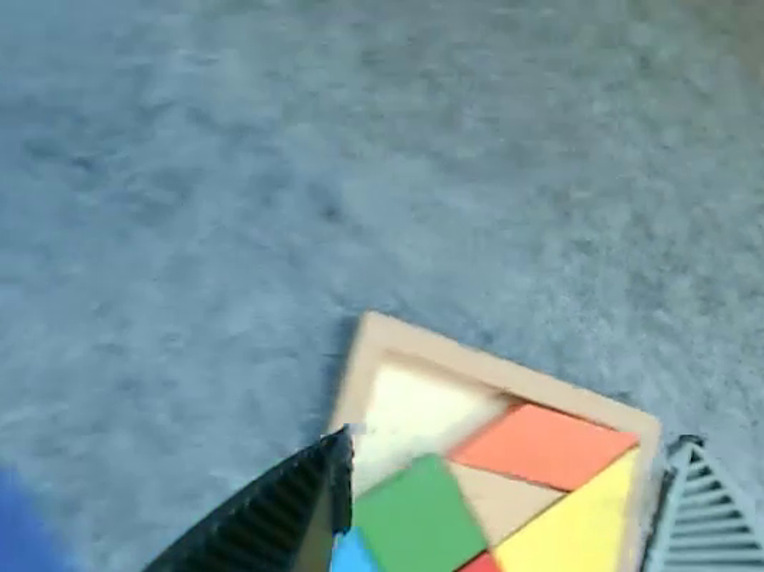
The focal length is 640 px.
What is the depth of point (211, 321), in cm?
19.6
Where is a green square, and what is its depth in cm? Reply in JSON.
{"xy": [419, 529], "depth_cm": 20.3}
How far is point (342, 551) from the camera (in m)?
0.194
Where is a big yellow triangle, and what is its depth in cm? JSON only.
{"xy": [558, 564], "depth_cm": 21.8}
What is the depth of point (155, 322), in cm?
19.0
